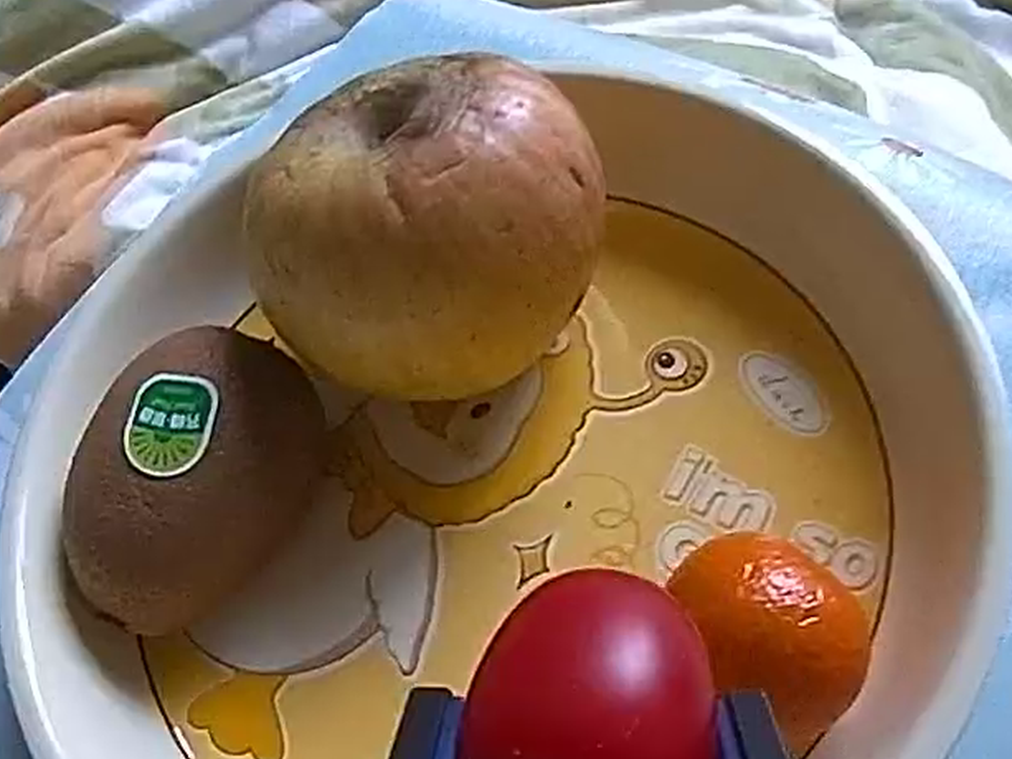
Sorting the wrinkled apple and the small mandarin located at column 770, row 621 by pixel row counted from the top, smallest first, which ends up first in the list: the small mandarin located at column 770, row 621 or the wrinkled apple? The wrinkled apple.
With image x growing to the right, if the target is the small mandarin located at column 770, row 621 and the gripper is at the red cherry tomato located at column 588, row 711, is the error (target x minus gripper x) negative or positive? Positive.
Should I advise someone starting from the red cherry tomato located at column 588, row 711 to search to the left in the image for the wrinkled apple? Yes.
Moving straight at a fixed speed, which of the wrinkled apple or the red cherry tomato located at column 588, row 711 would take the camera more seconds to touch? The wrinkled apple.
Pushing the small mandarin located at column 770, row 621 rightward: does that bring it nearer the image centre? No.
